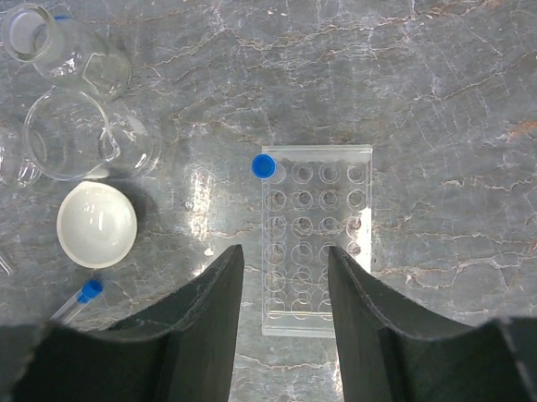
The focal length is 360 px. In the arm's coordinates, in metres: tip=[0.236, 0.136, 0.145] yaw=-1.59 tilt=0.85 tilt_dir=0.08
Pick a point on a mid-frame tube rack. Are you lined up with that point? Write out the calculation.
Mid-frame tube rack: pixel (315, 249)
Where the gripper would land, going straight down: (305, 227)
Offset right in the image ≈ 0.007 m
Offset up in the image ≈ -0.017 m
Image right, in the arm's axes = (cos(yaw), sin(yaw)) = (cos(-1.59), sin(-1.59)) = (-0.019, -1.000)
Image up, in the arm's axes = (-sin(yaw), cos(yaw)) = (1.000, -0.019)
Move = offset right × image right + offset up × image up = 0.007 × (-0.019, -1.000) + (-0.017) × (1.000, -0.019) = (-0.017, -0.007) m
Goal = tip + move = (0.236, 0.136) + (-0.017, -0.007) = (0.219, 0.129) m
Length of the move = √((-0.017)² + (-0.007)²) = 0.018 m
Lined up (within 0.02 m)? 0.018 < 0.02, so yes
